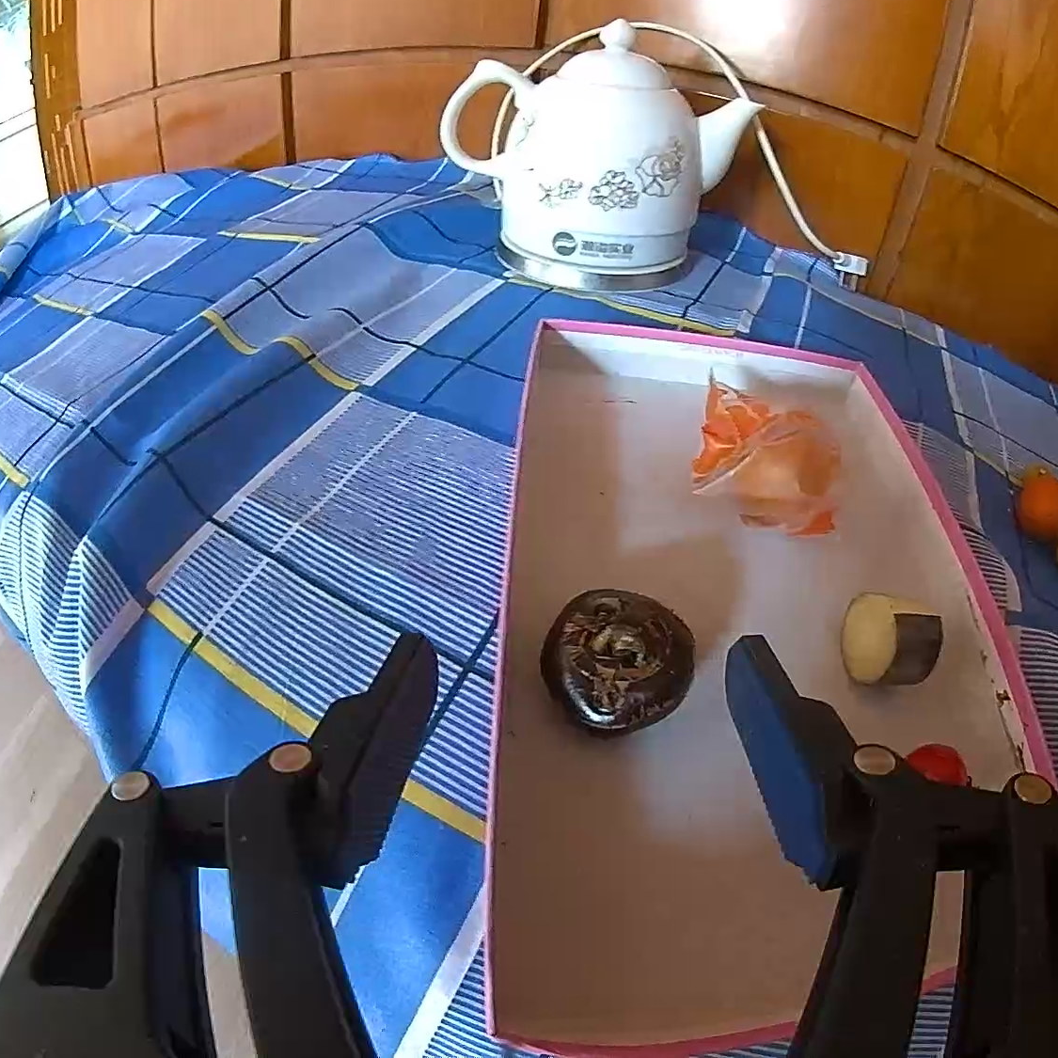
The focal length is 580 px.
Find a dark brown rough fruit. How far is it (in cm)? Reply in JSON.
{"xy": [618, 656], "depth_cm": 16.3}
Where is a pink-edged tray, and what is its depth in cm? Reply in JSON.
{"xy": [655, 920], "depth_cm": 12.8}
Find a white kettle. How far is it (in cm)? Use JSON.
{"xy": [607, 164], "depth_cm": 33.1}
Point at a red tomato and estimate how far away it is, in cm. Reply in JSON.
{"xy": [937, 763], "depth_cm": 14.5}
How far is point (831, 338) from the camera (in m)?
0.366
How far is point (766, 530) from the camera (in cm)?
23.8
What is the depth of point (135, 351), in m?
0.305
